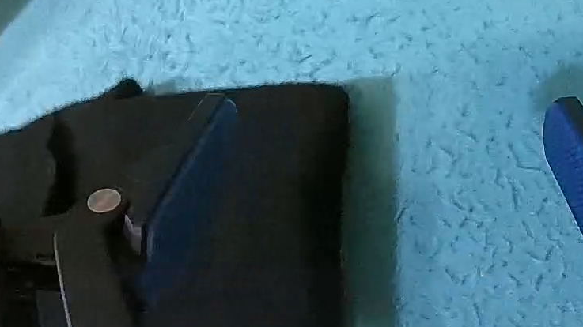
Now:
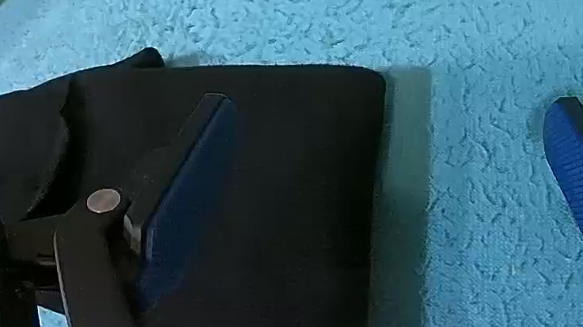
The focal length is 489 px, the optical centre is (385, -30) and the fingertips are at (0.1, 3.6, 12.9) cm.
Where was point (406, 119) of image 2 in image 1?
[371, 131]
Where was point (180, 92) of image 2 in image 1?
[164, 115]
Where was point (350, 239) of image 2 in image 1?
[320, 253]
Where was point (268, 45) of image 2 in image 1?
[240, 66]
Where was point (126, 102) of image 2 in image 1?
[107, 135]
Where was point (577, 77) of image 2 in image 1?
[539, 76]
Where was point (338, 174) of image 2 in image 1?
[305, 190]
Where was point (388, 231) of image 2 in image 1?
[357, 243]
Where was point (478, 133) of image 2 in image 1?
[442, 140]
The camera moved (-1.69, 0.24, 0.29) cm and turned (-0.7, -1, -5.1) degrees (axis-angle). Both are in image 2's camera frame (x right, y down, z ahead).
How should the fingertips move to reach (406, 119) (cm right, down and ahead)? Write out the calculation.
In image 1: (371, 131)
Lens distortion: small
Without the rotation = (371, 131) rotated by (0.7, 1, 5.1) degrees = (366, 123)
Shift in x = 366 - 406 = -40 px
Pixels from centre = 366 - 385 = -19 px
Depth = (focal length × move right - pixels from centre × move ahead) / shift = (489 × (-1.69) - (-19) × 0.29) / (-40) = (-826.41 - (-5.51)) / (-40) = -820.9 / (-40) = 20.5 cm
Right of the camera ≈ 0.9 cm
Down from the camera ≈ 6.5 cm
From the fingertips = (right, down, depth) - fingertips = (0.9, 6.5, 20.5) - (0.1, 3.6, 12.9) = (0.8, 2.9, 7.6) cm
Between the fingers? no
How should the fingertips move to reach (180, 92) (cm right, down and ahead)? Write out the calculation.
In image 1: (164, 115)
Lens distortion: too large to triangulate
Estimated depth ≈ 21.2 cm
Right of the camera ≈ -9.7 cm
Down from the camera ≈ 5.8 cm
From the fingertips = (right, down, depth) - fingertips = (-9.7, 5.8, 21.2) - (0.1, 3.6, 12.9) = (-9.8, 2.2, 8.3) cm
Between the fingers? no
